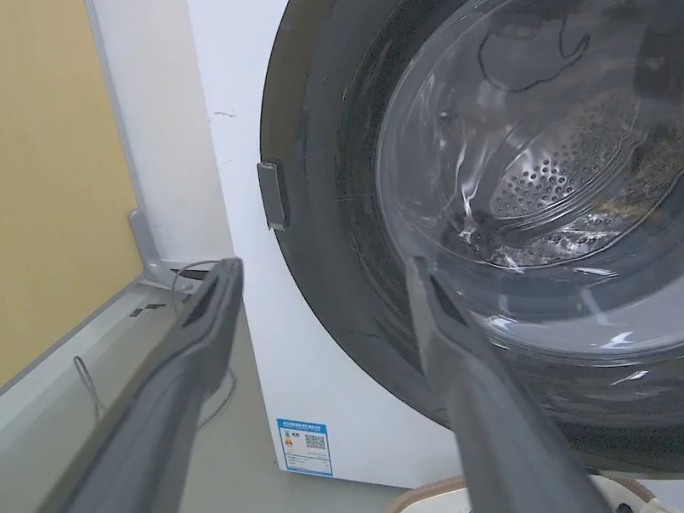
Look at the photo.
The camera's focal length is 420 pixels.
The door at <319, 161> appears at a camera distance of 36 centimetres.
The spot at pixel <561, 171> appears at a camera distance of 39 centimetres.
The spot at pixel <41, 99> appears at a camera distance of 77 centimetres.
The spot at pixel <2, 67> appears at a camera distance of 69 centimetres.
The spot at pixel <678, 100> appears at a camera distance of 33 centimetres.
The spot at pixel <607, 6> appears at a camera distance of 30 centimetres.
